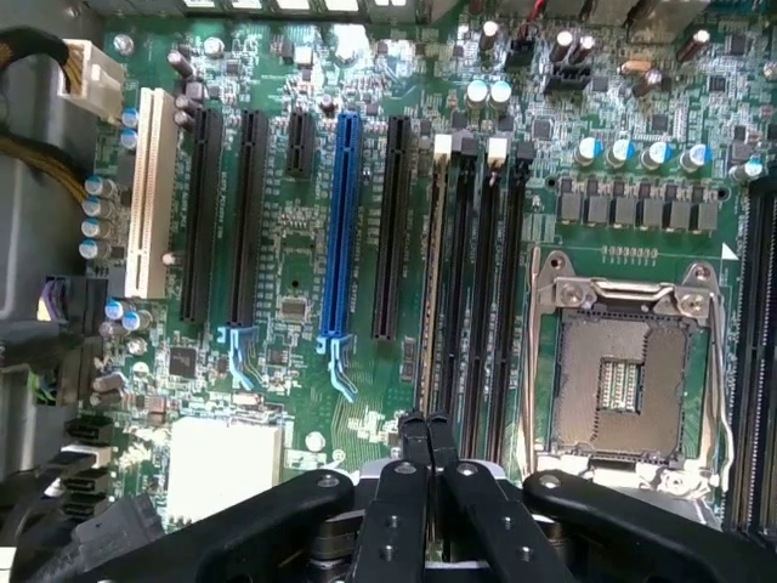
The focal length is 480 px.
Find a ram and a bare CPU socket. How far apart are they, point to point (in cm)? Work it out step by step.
Ram: at (434, 279), depth ≈ 19.3 cm
Bare CPU socket: at (618, 389), depth ≈ 18.8 cm
Offset across the image ≈ 8.5 cm
Depth offset = 19.3 - 18.8 = 0.5 cm
Total distance = √(offset across the image² + depth offset²) = √(8.5² + 0.5²) = 8.5 cm
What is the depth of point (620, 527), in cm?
8.6
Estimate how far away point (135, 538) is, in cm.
16.0
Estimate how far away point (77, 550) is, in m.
0.15
